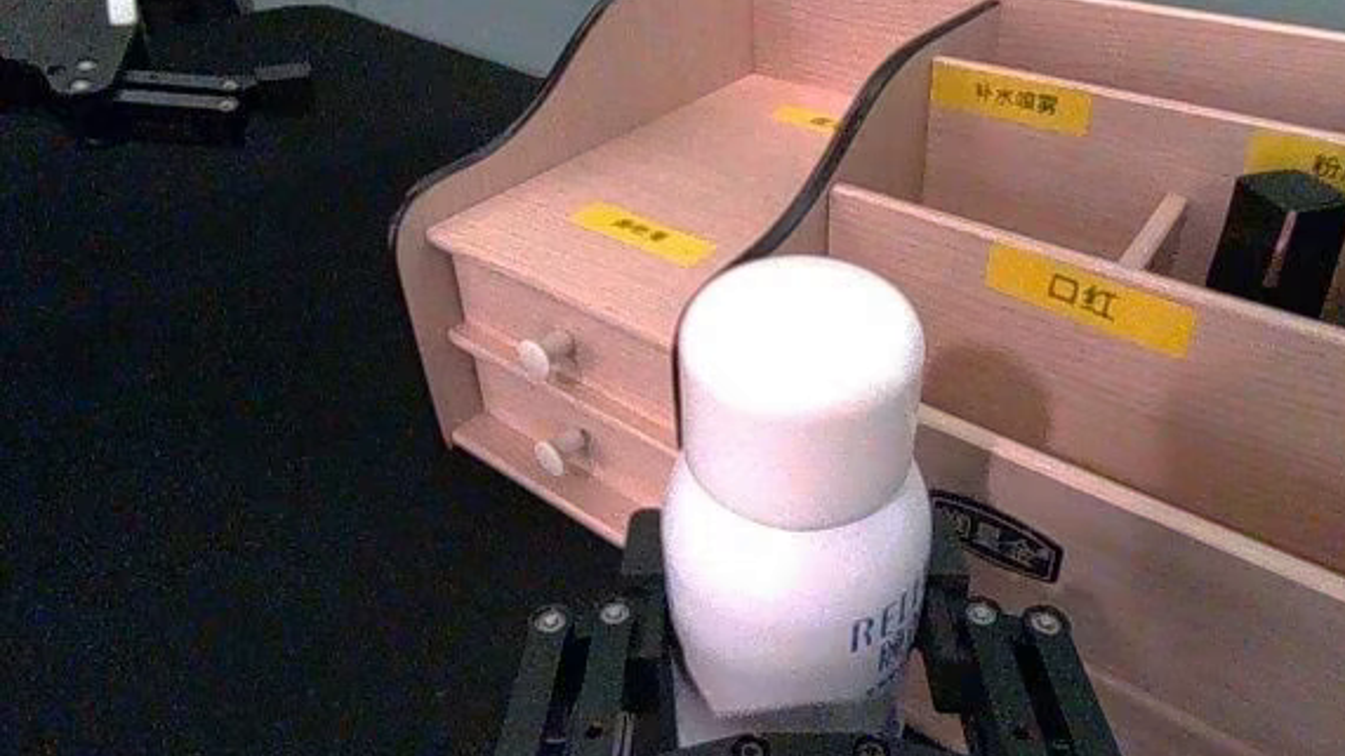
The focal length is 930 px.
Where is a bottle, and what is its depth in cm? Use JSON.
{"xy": [797, 514], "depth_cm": 12.2}
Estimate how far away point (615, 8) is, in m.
0.324
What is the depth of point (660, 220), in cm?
29.0
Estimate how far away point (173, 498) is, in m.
0.304
